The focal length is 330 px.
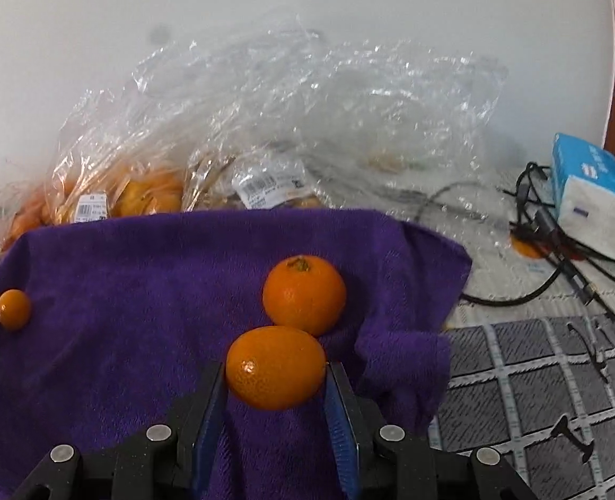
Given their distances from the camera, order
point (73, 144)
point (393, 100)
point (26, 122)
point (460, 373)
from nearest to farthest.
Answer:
point (460, 373) < point (393, 100) < point (73, 144) < point (26, 122)

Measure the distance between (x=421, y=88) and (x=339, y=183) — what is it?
103mm

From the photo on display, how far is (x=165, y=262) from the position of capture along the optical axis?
0.709 ft

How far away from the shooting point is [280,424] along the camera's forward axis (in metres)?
0.130

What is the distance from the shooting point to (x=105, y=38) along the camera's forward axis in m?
0.250

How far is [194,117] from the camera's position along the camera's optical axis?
275mm

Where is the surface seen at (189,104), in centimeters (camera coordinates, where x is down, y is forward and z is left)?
(-13.9, 27.2, 10.6)

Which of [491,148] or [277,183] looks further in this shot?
[491,148]

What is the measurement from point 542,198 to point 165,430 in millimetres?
350

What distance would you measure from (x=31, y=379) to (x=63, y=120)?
32.1 cm

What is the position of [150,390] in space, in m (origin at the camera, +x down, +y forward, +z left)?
(0.072, 0.145, 0.081)

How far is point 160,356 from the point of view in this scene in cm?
16.2

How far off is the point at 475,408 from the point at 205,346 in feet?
0.474

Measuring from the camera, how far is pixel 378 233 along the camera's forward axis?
0.182 metres

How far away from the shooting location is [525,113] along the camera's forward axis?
298 millimetres

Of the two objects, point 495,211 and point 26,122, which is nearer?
point 495,211

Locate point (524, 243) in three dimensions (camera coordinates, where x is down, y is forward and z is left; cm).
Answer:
(-1.0, 21.9, -17.2)

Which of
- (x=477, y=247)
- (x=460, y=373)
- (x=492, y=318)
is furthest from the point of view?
(x=477, y=247)

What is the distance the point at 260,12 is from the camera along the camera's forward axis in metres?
0.254

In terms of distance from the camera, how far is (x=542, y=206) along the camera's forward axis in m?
0.211

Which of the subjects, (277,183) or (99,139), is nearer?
(277,183)

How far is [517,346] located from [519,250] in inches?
3.76

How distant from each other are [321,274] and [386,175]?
13.6 centimetres
